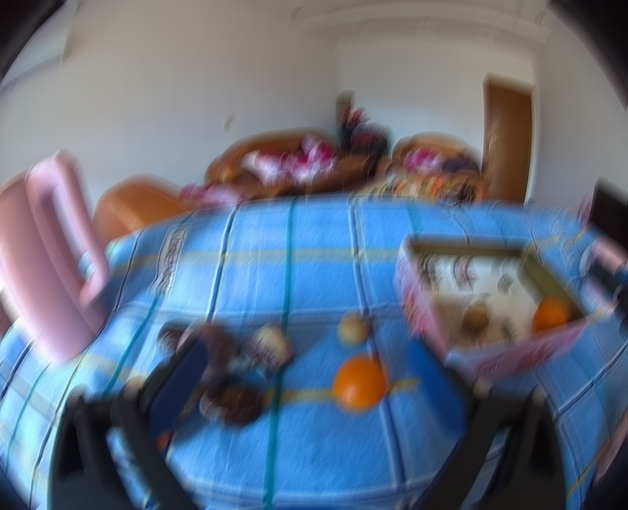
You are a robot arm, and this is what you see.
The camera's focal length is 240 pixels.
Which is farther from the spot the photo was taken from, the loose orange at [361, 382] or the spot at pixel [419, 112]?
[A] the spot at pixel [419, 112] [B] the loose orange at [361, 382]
A
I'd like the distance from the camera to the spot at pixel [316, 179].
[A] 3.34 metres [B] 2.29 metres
B
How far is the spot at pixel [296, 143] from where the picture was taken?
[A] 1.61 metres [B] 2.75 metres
B
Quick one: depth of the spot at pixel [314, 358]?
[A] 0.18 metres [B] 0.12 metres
A
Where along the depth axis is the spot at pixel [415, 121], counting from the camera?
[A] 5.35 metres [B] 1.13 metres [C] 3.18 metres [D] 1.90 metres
C
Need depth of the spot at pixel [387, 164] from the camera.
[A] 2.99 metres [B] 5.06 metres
A
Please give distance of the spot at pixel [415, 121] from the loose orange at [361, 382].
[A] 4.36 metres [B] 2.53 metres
A
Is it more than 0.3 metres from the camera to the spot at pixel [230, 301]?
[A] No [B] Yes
A
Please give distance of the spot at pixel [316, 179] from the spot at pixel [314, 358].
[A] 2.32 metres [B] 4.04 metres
A
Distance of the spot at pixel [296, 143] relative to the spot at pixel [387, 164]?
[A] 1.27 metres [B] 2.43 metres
A
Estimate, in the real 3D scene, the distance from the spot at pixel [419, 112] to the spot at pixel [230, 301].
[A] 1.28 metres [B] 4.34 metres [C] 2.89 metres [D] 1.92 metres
B
